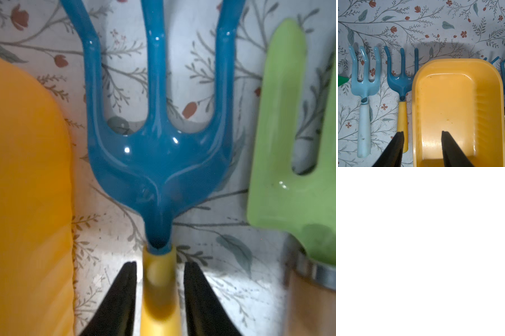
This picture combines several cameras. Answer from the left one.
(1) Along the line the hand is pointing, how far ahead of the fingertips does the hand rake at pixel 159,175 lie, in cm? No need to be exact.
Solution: Only counting the approach direction, the hand rake at pixel 159,175 is forward of the fingertip plane by 2 cm.
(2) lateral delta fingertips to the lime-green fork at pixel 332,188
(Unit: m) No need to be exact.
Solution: Lining my fingers up with the lime-green fork at pixel 332,188 takes a sideways move of 0.08 m to the right.
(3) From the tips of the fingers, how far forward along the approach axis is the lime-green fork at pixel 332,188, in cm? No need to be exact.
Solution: The fingertips would come level with the lime-green fork at pixel 332,188 after a forward move of 1 cm.
